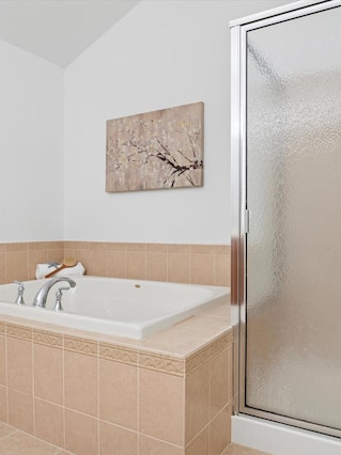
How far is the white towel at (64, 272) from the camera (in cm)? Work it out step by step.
Edges: (35, 272), (86, 270)
Real size ≈ 40.5 cm
Size in pixels = √((86 − 35)² + (272 − 270)²) = 51 px
Focal length ≈ 370 px
Depth = focal length × real size ÷ size in pixels = 370 × 40.5 ÷ 51 = 293.8 cm
